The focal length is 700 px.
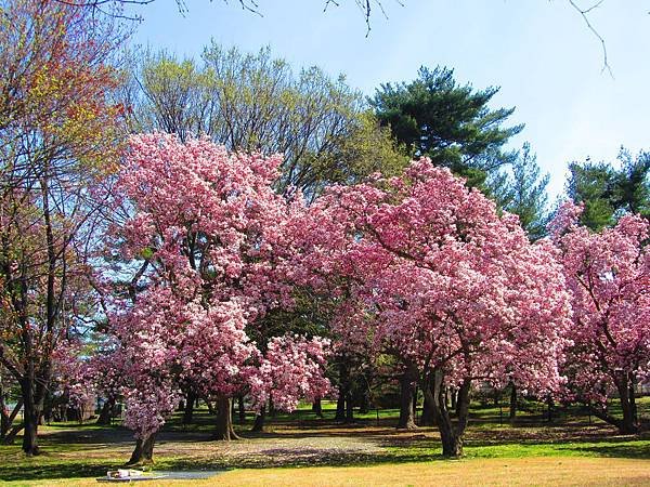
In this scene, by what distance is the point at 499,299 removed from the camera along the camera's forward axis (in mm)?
16031

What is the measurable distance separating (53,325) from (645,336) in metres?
18.7

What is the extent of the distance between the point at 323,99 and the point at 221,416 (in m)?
13.5

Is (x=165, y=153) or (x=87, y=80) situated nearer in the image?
(x=87, y=80)

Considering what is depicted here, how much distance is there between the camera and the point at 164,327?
16.9m

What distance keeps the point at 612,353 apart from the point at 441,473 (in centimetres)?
1248

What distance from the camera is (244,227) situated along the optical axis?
63.3 feet

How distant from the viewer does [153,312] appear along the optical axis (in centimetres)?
1719

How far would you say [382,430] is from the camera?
32500mm

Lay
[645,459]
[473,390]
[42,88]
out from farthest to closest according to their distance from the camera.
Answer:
1. [473,390]
2. [645,459]
3. [42,88]

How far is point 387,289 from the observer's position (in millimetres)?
17750

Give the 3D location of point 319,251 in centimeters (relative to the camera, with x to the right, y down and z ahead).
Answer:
(-16, 22, 1862)

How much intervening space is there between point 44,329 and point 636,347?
63.4 ft

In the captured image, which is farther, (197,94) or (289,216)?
(197,94)

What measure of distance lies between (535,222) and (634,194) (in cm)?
618

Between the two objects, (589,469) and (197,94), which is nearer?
(589,469)

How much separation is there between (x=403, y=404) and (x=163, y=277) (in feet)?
62.1

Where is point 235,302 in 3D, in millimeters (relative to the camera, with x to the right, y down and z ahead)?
(-2251, 1487, 17719)

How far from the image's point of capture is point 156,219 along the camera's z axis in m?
18.7

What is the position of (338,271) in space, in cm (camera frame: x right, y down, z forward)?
(36, 74, 1895)

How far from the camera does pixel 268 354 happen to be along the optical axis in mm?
17781

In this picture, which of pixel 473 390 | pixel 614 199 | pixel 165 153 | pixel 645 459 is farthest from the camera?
pixel 614 199

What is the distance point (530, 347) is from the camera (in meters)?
17.1
